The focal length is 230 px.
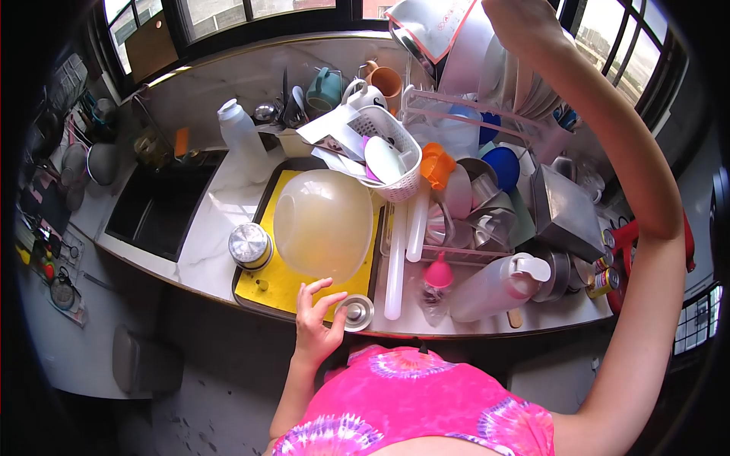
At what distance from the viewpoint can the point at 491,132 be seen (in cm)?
54.5

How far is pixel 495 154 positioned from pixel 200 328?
148.5 cm

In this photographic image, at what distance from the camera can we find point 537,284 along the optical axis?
10.43 inches

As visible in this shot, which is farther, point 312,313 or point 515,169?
point 515,169

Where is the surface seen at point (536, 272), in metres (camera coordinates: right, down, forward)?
(0.225, 0.060, 0.258)

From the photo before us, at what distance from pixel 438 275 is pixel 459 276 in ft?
0.414

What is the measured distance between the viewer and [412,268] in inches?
19.69

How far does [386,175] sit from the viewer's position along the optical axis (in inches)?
15.19

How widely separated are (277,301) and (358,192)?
1.017 ft

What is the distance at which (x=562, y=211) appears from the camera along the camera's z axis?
1.219ft

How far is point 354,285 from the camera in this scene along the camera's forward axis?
0.513 metres

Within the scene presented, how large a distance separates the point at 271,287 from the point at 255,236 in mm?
126

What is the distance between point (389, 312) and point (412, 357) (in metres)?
0.090

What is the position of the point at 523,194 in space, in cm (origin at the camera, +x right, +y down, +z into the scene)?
(37.2, -8.5, 48.3)

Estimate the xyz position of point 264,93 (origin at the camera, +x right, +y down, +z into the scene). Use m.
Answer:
(-0.336, -0.418, 0.579)

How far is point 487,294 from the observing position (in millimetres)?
341

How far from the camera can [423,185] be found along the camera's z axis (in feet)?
1.506

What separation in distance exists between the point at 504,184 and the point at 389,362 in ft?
1.500

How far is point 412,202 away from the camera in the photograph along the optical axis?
0.472 metres

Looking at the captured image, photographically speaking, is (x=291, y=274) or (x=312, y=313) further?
(x=291, y=274)
